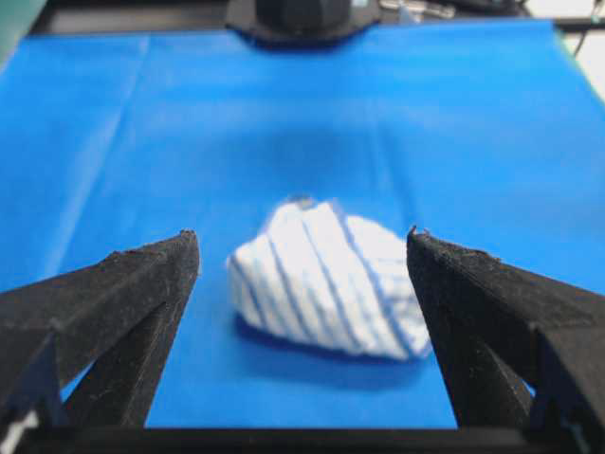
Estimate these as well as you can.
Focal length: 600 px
Measured point to point, the surface at 274,48 and the surface at 339,307 are 47.4 cm apart.
From the lens, the surface at 194,97 is about 66.9 cm away.
From the look of it, the surface at 274,48 is 75.8 cm from the camera.
distance from the surface at 559,412 to the surface at 103,276 is roughly 8.5 cm
The surface at 441,316 lies at roughly 14.1 cm from the camera.
